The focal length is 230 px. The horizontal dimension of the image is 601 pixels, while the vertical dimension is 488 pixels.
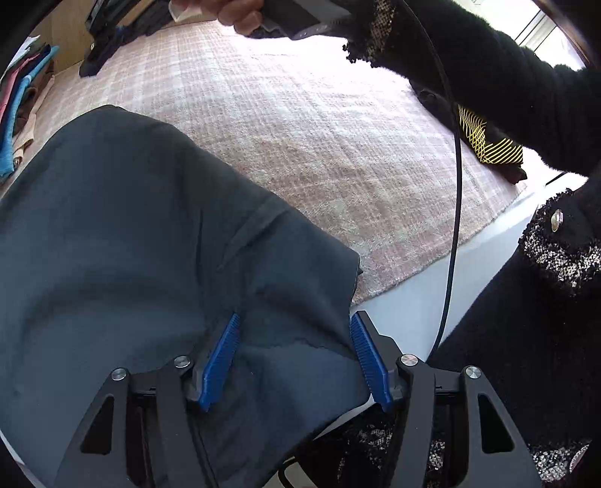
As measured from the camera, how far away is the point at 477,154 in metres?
0.272

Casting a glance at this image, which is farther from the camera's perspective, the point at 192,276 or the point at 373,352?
the point at 192,276

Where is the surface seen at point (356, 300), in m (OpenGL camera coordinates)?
(0.038, -0.030, -0.144)

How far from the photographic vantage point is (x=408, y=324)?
14.8 cm

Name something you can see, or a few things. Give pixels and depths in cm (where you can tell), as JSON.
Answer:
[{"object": "pink plaid blanket", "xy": [300, 131], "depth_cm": 17.5}, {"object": "dark grey garment", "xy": [124, 233], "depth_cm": 10.4}, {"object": "black sleeve", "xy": [488, 75]}, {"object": "cable", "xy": [459, 187]}]

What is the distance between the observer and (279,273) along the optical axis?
0.121 metres

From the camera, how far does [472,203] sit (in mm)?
215

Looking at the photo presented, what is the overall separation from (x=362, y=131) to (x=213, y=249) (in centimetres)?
17.7

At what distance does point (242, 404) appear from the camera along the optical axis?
98 mm

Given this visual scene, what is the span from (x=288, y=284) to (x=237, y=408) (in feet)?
0.237

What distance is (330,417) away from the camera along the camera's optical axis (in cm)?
9.5

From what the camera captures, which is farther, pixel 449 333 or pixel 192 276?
pixel 449 333

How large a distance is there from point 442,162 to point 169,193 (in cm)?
28.1

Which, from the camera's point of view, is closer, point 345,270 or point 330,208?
point 345,270

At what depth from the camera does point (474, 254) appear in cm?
19.1

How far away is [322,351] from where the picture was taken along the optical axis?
0.117m

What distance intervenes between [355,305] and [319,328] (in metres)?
0.035

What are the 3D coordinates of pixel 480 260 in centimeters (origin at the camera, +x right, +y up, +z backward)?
(19.9, -0.6, -19.2)
